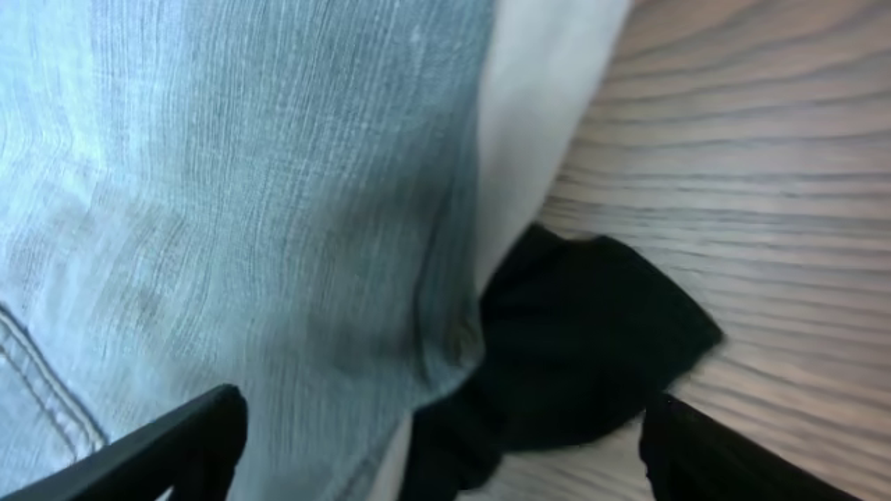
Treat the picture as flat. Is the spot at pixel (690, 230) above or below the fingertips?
above
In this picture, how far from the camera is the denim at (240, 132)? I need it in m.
0.134
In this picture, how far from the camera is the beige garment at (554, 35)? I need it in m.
0.136
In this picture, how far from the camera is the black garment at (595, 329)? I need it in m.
0.139
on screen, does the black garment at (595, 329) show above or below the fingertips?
above
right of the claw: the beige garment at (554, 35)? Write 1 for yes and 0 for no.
1
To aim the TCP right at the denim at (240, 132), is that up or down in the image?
up
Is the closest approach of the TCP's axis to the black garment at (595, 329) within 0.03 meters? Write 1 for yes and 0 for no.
0
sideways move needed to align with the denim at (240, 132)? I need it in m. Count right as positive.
-0.061
